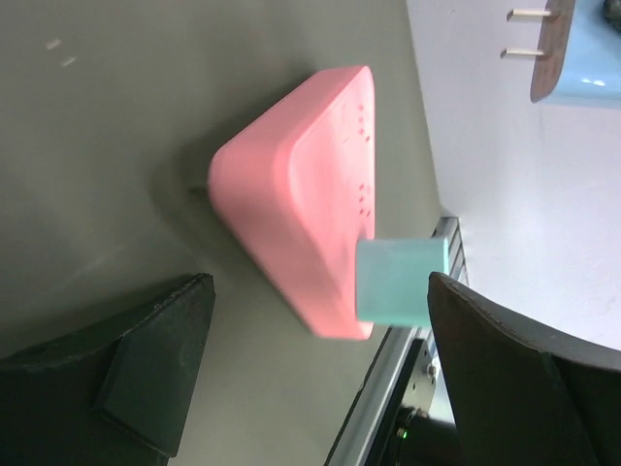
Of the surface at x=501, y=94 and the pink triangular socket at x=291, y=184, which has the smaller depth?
pink triangular socket at x=291, y=184
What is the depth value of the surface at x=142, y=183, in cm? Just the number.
13.1
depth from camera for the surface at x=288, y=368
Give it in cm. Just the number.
20.2
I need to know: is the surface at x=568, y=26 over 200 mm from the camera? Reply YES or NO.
NO.
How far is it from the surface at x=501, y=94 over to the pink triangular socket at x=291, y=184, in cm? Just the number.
38.1
